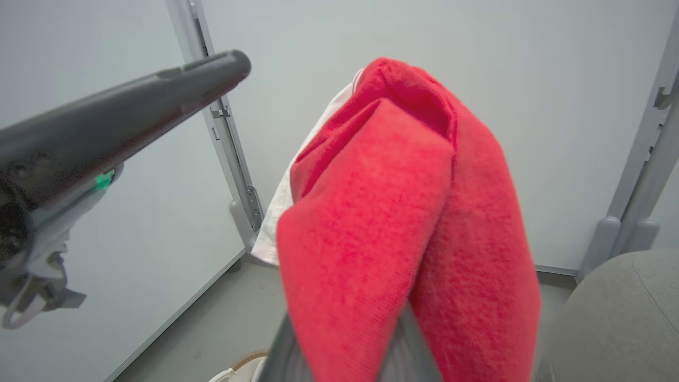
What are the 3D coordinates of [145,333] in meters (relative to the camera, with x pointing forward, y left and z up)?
(0.568, 0.439, -0.325)

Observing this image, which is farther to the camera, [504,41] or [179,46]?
[179,46]

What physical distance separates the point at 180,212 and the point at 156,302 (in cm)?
21.3

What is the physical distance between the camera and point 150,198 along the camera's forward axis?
563mm

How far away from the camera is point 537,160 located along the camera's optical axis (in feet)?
1.784

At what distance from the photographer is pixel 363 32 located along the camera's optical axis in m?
0.549

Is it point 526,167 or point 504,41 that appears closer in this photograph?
point 504,41

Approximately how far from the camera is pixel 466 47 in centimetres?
50.0

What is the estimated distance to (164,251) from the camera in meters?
0.598

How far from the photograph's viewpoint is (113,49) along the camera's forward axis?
0.470 m

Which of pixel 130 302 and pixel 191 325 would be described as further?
pixel 191 325

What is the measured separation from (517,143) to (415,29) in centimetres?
31.8

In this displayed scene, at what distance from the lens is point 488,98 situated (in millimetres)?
527

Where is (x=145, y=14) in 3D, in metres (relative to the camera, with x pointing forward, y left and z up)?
(0.514, 0.400, 0.361)

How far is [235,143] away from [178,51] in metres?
0.293

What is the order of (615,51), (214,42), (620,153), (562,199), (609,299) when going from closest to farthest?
(609,299) → (615,51) → (620,153) → (562,199) → (214,42)

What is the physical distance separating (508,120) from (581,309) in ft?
1.179

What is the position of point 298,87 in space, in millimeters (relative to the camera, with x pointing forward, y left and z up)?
(663, 104, 262)

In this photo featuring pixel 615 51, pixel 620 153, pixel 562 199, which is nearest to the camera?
pixel 615 51

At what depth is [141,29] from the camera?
1.671 feet

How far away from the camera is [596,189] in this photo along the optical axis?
0.525m

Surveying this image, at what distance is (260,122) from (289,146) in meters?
0.112

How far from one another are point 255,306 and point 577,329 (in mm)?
701
